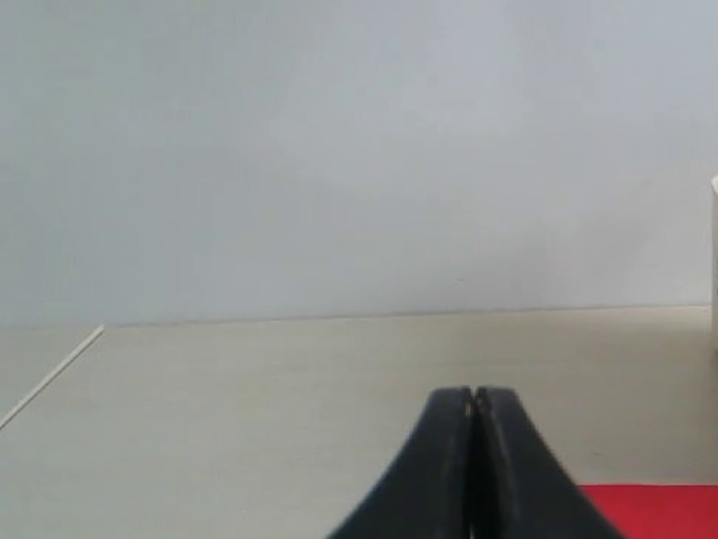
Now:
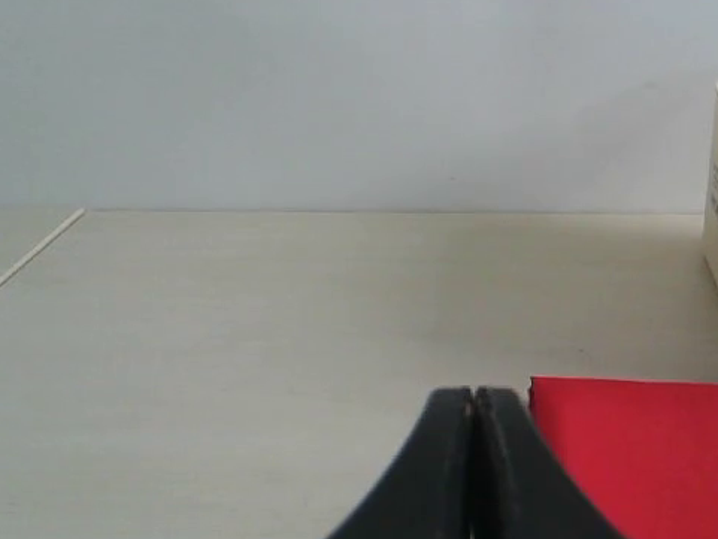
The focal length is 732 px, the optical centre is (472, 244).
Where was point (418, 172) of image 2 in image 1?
[428, 275]
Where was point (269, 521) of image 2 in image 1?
out of view
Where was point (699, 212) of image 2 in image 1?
[706, 304]
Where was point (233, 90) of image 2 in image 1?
[248, 206]
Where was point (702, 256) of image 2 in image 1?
[713, 349]
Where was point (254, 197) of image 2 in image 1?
[268, 307]
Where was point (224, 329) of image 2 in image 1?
[239, 444]
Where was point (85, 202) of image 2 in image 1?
[104, 319]
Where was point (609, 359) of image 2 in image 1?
[626, 461]
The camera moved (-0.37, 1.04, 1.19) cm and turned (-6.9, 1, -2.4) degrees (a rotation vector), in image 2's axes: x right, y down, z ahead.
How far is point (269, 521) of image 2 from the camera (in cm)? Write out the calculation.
In image 1: out of view, so can't triangulate
Depth ≈ 36.8 cm
